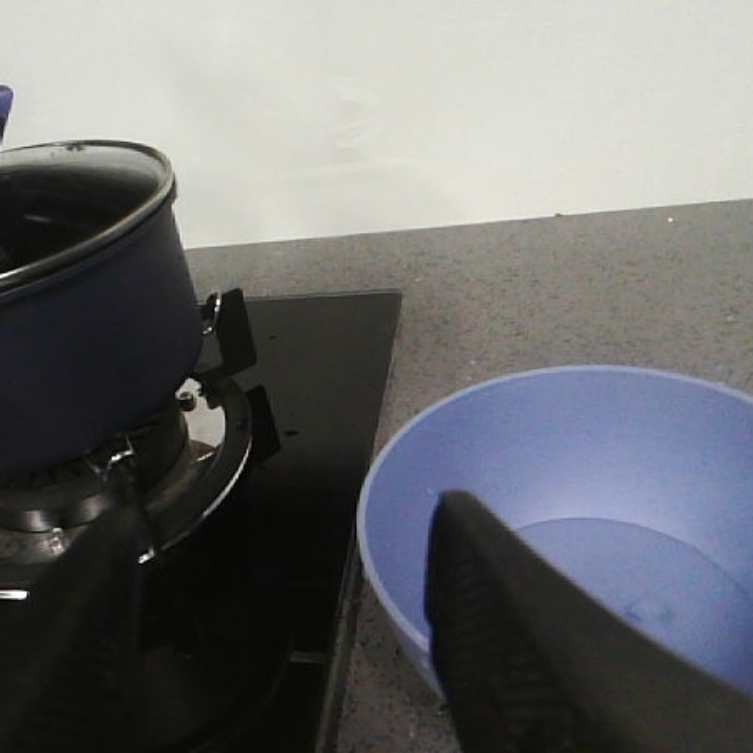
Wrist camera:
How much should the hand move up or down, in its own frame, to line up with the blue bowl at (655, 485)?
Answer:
Down by 9.2 centimeters.
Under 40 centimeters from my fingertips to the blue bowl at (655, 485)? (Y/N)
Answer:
Y.
